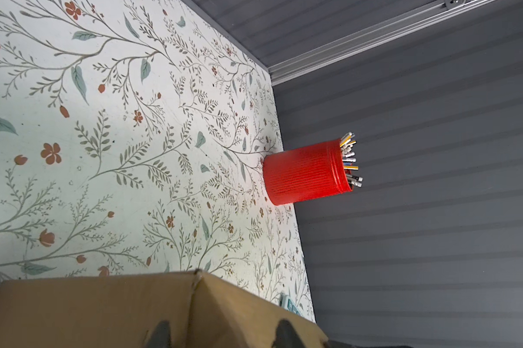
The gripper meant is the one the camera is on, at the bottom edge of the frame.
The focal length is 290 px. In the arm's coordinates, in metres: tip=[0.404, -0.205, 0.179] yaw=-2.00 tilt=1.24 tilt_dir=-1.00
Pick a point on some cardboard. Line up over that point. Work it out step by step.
Cardboard: at (66, 330)
Where the gripper would land: (212, 340)
Offset right in the image ≈ 0.000 m
Offset up in the image ≈ 0.002 m
Image right, in the arm's axes = (cos(yaw), sin(yaw)) = (cos(-2.00), sin(-2.00)) = (-0.416, -0.909)
Image up, in the arm's axes = (-sin(yaw), cos(yaw)) = (0.909, -0.416)
Move = offset right · image right + offset up · image up = 0.000 · (-0.416, -0.909) + 0.002 · (0.909, -0.416) = (0.002, -0.001) m
Goal = tip + move = (0.404, -0.205) + (0.002, -0.001) = (0.406, -0.206) m
Length of the move = √(0.002² + (-0.001)²) = 0.002 m
Lined up before moving (within 0.02 m)? 0.002 < 0.02, so yes
